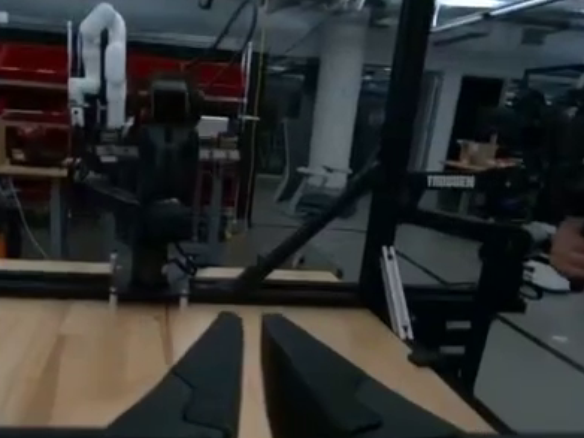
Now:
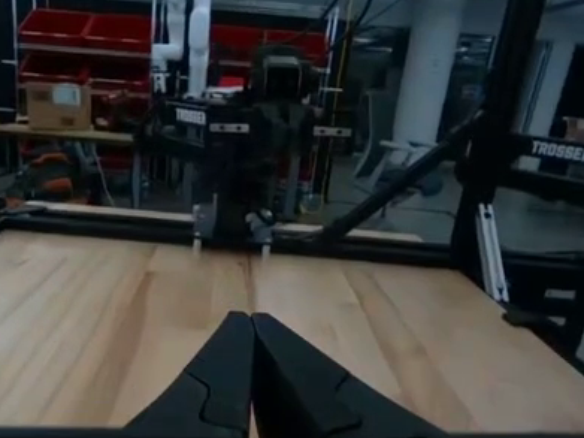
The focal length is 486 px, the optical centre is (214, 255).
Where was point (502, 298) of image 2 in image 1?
[407, 336]
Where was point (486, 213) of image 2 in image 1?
[388, 254]
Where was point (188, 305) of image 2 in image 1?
[103, 372]
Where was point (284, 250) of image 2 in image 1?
[202, 299]
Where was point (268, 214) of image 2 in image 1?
[184, 261]
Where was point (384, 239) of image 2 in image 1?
[300, 281]
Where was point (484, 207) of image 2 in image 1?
[387, 249]
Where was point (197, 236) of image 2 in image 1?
[113, 292]
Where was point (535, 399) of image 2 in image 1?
out of view
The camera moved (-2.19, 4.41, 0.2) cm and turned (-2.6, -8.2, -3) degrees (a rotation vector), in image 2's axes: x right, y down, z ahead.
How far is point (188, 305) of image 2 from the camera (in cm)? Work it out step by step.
Match in image 1: (103, 372)
Lens distortion: small
With the camera's turn undone = (103, 372) rotated by (2.6, 8.2, 3) degrees = (170, 343)
Disparity in y = 343 - 305 = 38 px
Pixels from centre = 343 - 255 = 88 px
Depth = (focal length * move down - pixels from centre * move ahead) / disparity = (486 * 4.41 - 88 * 0.2) / 38 = (2143.26 - 17.6) / 38 = 2125.66 / 38 = 55.9 cm
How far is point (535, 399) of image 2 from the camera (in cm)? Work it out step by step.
Match in image 1: out of view, so can't triangulate
Depth: about 44.3 cm
